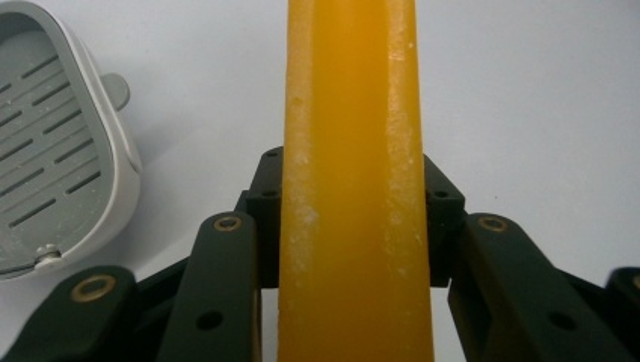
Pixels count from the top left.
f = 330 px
distance camera the grey slotted plastic dish @ (52,151)
[inches] Number only.
Answer: 6.0
In this picture, how far from the camera is point (584,85)? [inches] Number only.
Answer: 9.5
Which one's nearer, point (17,64) or point (313,133)?
Answer: point (313,133)
